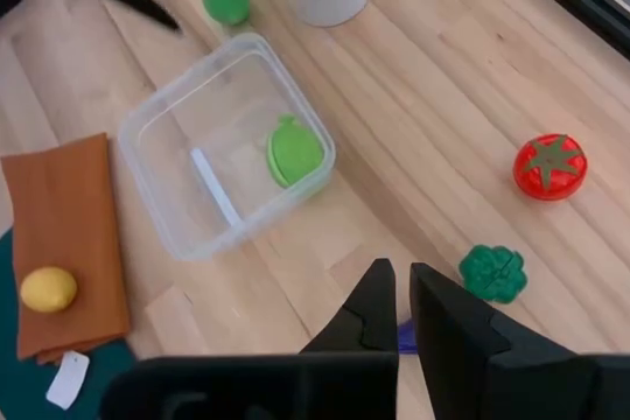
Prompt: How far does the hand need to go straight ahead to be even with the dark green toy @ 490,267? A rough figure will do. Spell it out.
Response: Sixteen centimetres.

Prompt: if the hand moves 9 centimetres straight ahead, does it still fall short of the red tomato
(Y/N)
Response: Y.

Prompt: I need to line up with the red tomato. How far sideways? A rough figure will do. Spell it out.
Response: Right: fourteen centimetres.

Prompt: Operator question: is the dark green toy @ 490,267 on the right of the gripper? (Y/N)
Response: Y.

